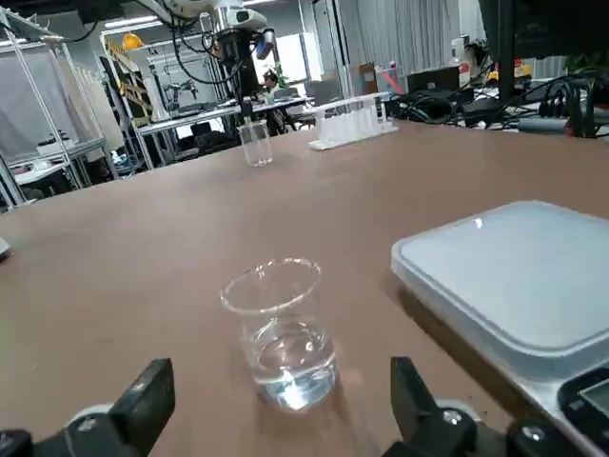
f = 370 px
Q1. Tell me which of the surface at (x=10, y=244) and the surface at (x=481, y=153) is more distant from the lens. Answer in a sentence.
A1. The surface at (x=10, y=244) is the more distant one.

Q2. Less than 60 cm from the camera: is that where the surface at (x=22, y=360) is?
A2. yes

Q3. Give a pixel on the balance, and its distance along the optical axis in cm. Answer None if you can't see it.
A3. (x=533, y=287), 21 cm

